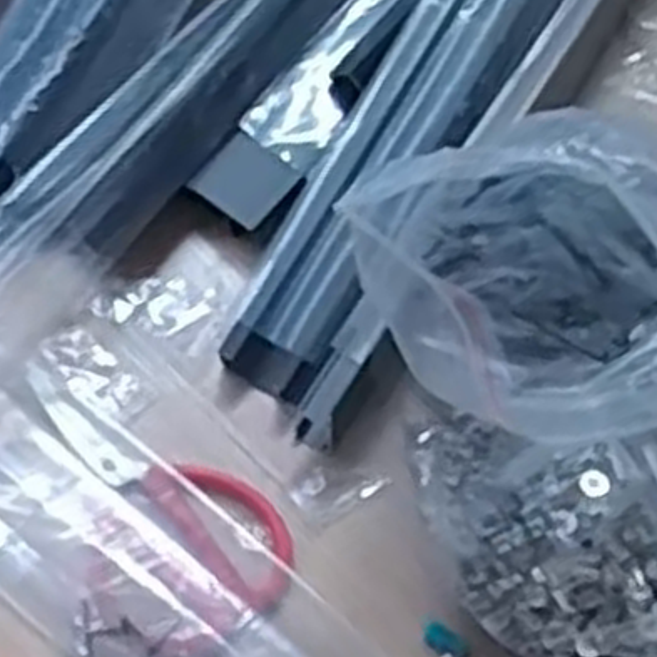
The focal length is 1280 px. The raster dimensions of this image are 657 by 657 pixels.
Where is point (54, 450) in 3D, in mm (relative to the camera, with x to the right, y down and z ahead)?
(-129, 58, 603)

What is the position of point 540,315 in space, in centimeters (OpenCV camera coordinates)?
(9.3, -0.5, 56.5)

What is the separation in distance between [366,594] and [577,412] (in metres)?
0.140

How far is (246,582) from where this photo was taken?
1.898 feet

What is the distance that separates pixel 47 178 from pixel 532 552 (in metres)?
0.297

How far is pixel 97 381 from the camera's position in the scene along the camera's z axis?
62.6 cm

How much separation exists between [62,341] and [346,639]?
0.201 meters

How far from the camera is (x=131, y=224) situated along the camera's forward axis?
65.0 centimetres

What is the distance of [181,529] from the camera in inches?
23.33

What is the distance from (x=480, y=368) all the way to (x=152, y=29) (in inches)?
11.33

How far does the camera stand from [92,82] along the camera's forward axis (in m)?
0.662

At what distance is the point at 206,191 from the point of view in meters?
0.662

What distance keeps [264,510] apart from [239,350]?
0.271 feet

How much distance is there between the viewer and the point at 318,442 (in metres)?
0.617

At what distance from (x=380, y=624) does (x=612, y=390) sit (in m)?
0.156

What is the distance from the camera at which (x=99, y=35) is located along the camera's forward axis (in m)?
0.668

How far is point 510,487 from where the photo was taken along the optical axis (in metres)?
0.533

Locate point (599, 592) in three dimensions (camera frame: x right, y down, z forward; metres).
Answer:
(0.114, 0.111, 0.526)
